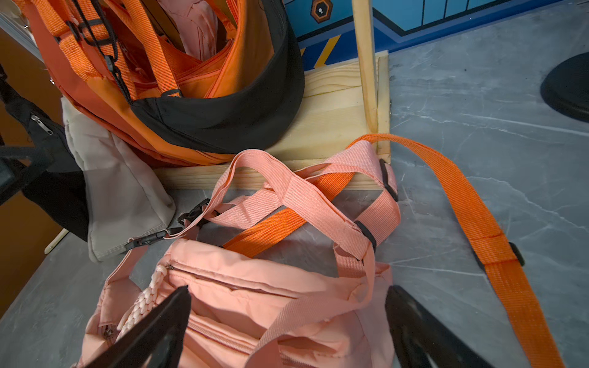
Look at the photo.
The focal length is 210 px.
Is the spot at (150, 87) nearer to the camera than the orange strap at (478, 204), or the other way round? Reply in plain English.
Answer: In this photo, of the orange strap at (478, 204) and the spot at (150, 87), the one closer to the camera is the orange strap at (478, 204).
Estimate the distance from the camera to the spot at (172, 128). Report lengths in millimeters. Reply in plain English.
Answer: From the viewpoint of this photo, the spot at (172, 128) is 281 millimeters away.
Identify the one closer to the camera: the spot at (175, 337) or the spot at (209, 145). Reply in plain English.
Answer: In this photo, of the spot at (175, 337) and the spot at (209, 145), the one closer to the camera is the spot at (175, 337).
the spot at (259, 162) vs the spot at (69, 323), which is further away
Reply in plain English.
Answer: As for the spot at (259, 162) and the spot at (69, 323), the farther away is the spot at (69, 323).
